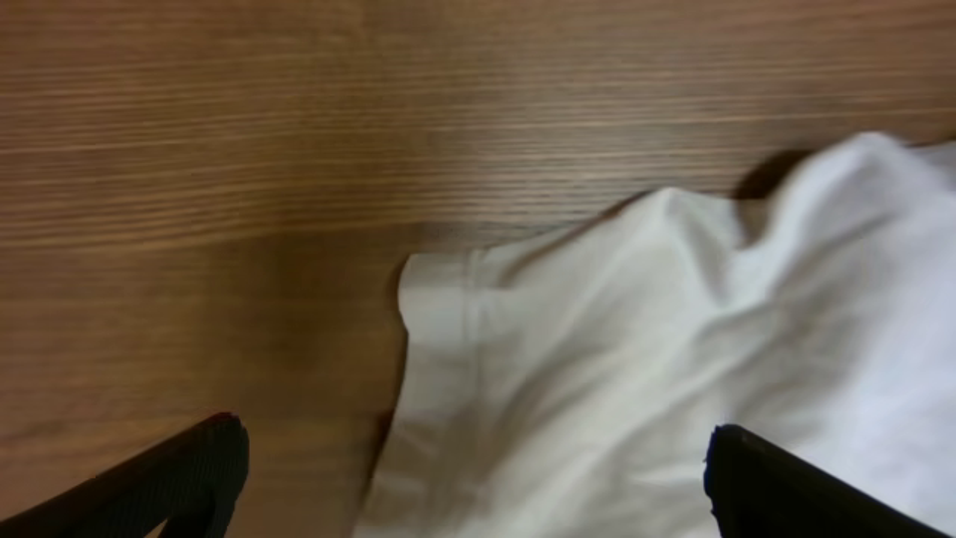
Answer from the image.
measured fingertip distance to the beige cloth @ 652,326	153 millimetres
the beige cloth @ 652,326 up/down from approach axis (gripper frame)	50 millimetres down
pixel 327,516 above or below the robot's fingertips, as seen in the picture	below
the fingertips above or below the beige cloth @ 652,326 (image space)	below
